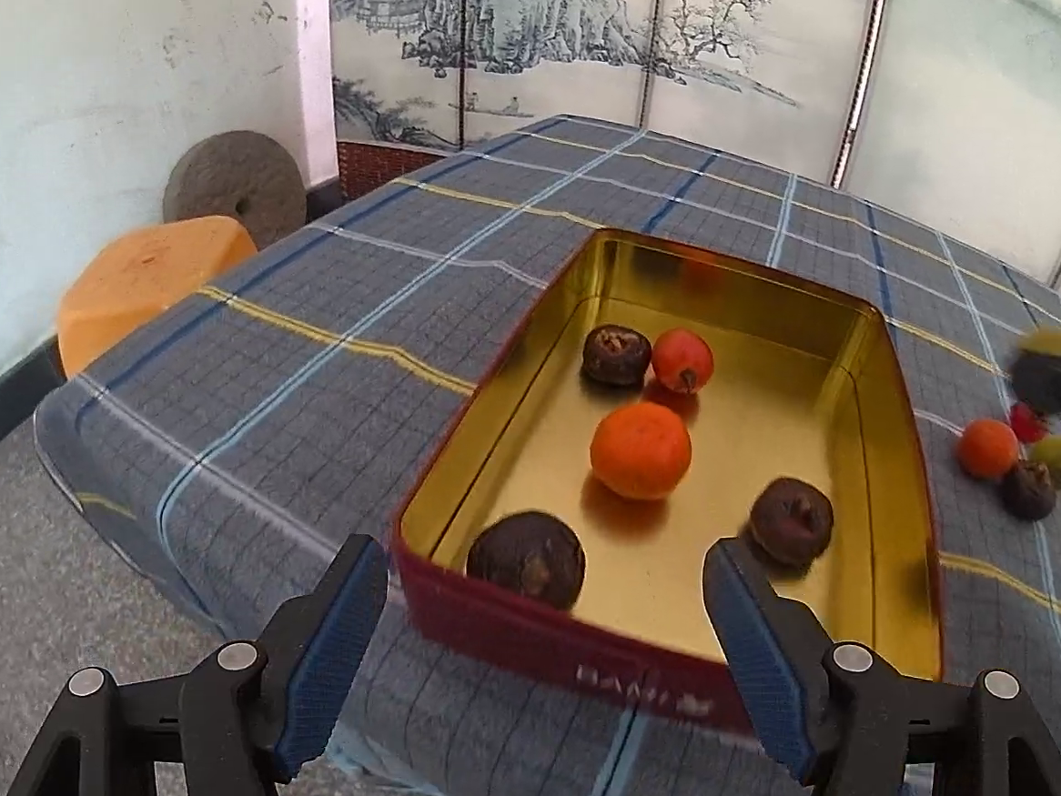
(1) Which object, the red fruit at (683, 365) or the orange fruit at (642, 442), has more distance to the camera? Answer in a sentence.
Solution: My answer is the red fruit.
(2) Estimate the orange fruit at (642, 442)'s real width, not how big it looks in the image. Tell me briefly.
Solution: Around 1.6 in across.
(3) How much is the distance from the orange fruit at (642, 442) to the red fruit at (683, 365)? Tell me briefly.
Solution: 2.7 in
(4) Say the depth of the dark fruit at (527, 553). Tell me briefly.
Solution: Estimated at 6.8 in.
